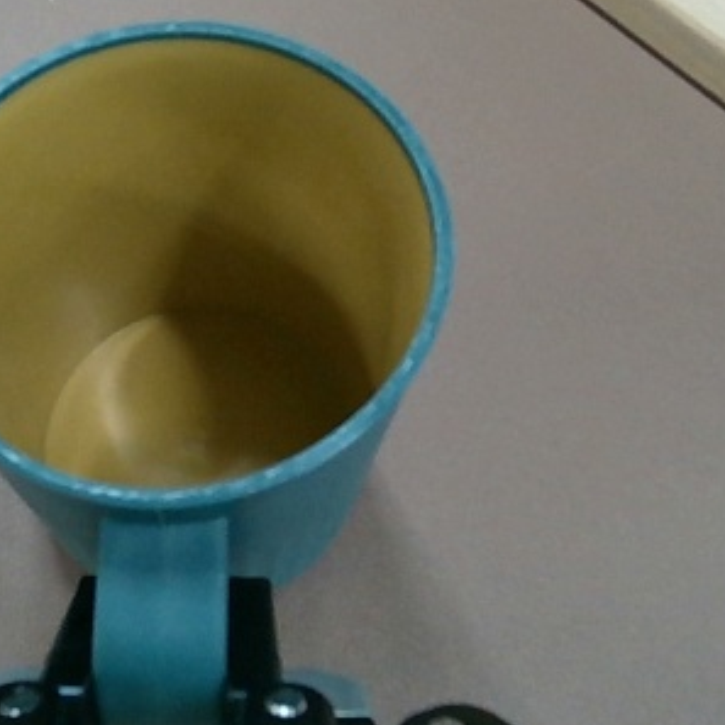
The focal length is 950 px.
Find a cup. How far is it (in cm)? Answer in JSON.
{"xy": [172, 247], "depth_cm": 20.6}
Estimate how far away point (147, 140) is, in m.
0.18
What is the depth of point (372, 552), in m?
0.22
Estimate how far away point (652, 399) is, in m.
0.24
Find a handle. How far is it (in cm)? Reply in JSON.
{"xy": [162, 601], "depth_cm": 12.8}
